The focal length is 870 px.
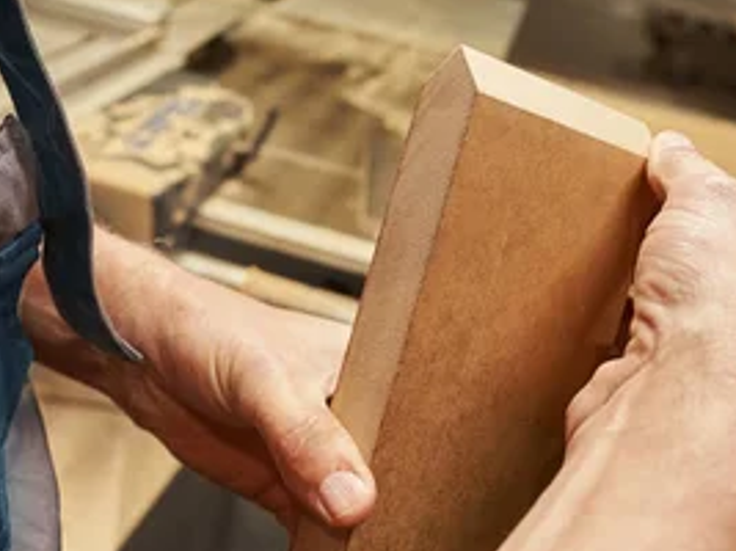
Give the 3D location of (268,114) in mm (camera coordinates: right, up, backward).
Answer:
(-199, 324, -1709)

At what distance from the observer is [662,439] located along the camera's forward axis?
0.45 meters

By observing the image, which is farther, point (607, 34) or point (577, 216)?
point (607, 34)

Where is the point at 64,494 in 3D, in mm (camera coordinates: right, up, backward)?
(-339, -243, -980)

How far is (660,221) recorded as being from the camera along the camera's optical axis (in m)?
0.53

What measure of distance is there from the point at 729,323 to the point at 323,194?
1.04 m

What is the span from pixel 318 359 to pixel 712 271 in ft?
1.21

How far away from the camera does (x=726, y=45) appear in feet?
18.7

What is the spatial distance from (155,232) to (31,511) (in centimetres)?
56

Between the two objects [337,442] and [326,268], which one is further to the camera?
[326,268]

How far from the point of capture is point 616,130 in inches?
21.9

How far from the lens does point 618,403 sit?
487mm

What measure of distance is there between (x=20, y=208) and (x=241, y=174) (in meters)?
0.94

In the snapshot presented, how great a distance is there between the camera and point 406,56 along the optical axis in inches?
86.5

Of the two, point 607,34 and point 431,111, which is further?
point 607,34

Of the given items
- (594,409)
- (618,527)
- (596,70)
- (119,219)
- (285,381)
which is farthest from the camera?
(596,70)

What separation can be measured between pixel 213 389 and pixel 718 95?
5.05 m

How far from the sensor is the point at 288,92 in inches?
72.5

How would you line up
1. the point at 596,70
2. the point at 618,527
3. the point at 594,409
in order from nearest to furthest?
1. the point at 618,527
2. the point at 594,409
3. the point at 596,70

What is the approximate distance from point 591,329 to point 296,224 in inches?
31.1

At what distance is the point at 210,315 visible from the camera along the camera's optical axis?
0.76m

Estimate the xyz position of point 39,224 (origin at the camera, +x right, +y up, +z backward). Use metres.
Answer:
(-0.23, 0.04, -0.59)

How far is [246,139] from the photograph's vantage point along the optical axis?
59.6 inches
